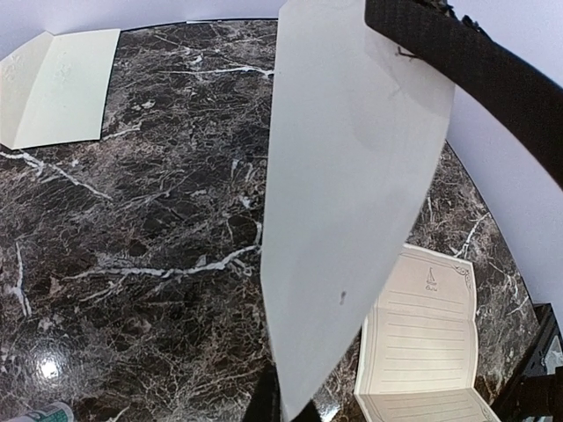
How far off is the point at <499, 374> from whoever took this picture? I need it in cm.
Depth: 29.8 centimetres.
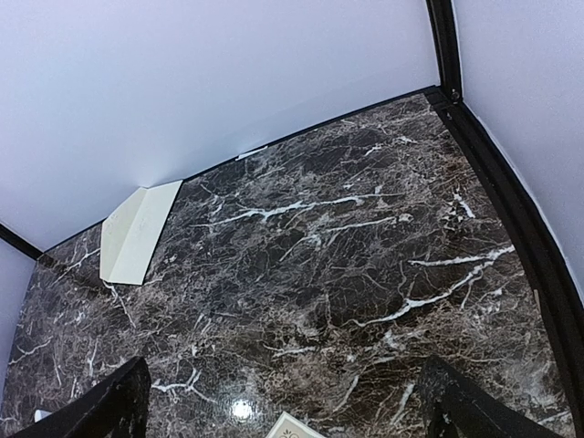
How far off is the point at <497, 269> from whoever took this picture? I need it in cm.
Depth: 26.1 centimetres.
